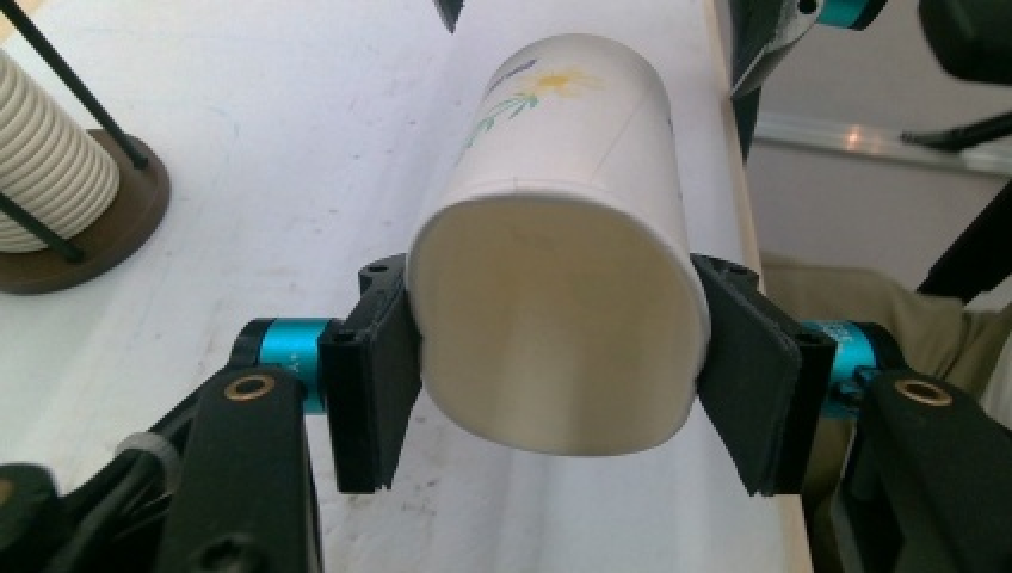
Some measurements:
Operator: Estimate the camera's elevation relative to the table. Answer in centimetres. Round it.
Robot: ~23 centimeters
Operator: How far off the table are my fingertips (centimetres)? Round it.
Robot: ~13 centimeters
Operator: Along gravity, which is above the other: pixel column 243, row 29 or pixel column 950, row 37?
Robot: Pixel column 950, row 37
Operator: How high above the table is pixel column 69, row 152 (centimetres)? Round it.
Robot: ~4 centimeters
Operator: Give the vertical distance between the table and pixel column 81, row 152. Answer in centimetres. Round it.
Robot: ~4 centimeters
